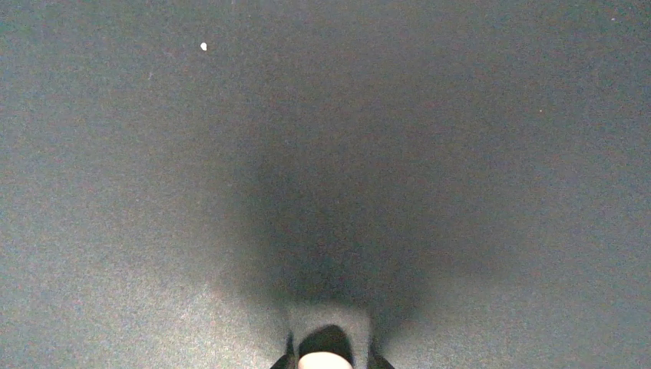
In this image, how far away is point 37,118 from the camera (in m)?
0.10

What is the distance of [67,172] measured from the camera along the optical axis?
10.0cm

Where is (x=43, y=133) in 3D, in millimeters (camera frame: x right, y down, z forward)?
(-83, -16, 98)

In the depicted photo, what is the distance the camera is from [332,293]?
10.5 cm

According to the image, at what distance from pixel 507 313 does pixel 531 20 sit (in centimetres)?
9.0

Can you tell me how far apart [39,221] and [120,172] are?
0.03m

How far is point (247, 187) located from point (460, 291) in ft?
0.24

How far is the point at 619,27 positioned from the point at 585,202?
0.169 ft

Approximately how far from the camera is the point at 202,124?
98mm

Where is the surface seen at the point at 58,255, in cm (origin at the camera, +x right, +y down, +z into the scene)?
(-8.3, 2.2, 10.4)

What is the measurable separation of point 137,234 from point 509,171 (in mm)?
116

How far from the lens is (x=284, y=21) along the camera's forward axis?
0.09 metres

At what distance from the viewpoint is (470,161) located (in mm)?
100

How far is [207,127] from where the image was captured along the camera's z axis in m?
0.10

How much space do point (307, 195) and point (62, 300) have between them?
86 millimetres

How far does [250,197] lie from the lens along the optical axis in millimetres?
101

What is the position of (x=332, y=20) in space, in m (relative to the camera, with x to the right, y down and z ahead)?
(0.003, -0.047, 0.094)

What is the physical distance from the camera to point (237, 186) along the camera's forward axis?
3.97 inches
